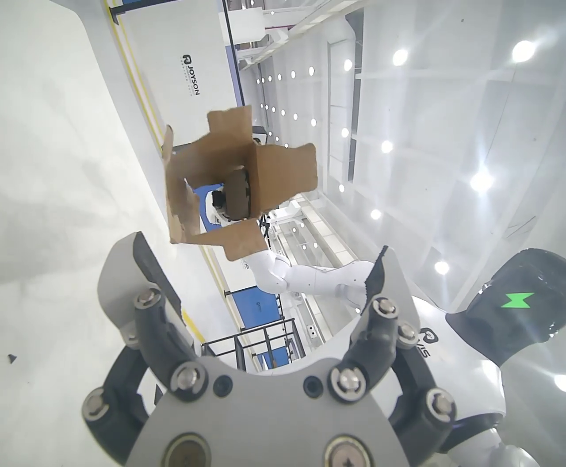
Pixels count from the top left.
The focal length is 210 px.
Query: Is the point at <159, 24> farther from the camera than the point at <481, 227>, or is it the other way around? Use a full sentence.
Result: Checking the point at <159, 24> against the point at <481, 227>, the farther from the camera turns out to be the point at <481, 227>.
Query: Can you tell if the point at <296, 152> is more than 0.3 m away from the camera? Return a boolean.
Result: false
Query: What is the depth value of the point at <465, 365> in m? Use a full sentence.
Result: Seen from the camera, the point at <465, 365> lies at a depth of 0.35 m.
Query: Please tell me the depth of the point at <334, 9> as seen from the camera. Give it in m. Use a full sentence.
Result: The point at <334, 9> lies at roughly 3.90 m from the camera.
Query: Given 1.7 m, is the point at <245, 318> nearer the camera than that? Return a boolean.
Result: false
